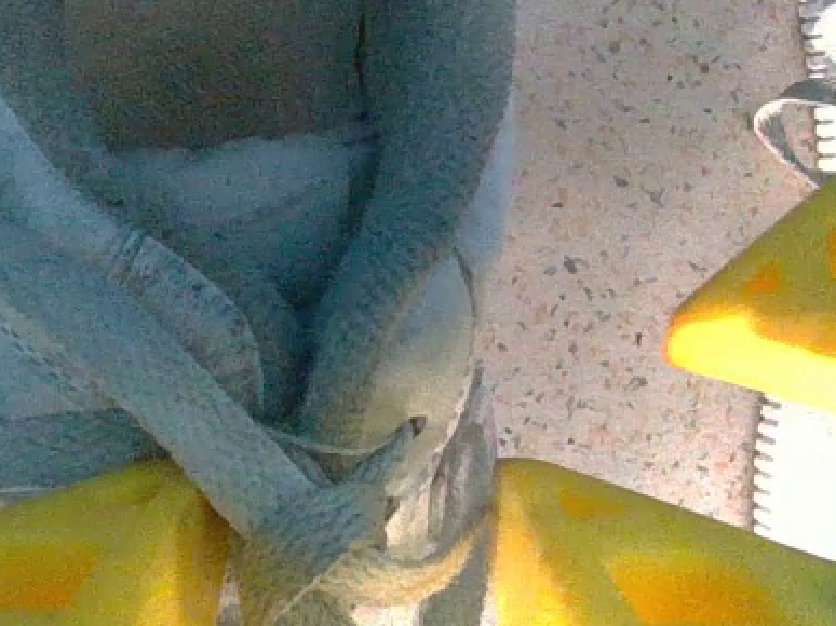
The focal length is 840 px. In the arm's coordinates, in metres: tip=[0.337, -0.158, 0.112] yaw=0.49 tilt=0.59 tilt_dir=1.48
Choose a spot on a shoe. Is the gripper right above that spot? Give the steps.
Shoe: pixel (201, 216)
Where the gripper would land: (359, 501)
Offset right in the image ≈ -0.015 m
Offset up in the image ≈ 0.032 m
Image right, in the arm's axes = (cos(yaw), sin(yaw)) = (cos(0.49), sin(0.49)) = (0.882, 0.471)
Image up, in the arm's axes = (-sin(yaw), cos(yaw)) = (-0.471, 0.882)
Move = offset right * image right + offset up * image up = -0.015 * (0.882, 0.471) + 0.032 * (-0.471, 0.882) = (-0.028, 0.021) m
New position = tip + move = (0.337, -0.158) + (-0.028, 0.021) = (0.309, -0.137) m
Length of the move = sqrt((-0.028)^2 + 0.021^2) = 0.035 m
Lined up (within 0.02 m)? 0.035 >= 0.02, so no
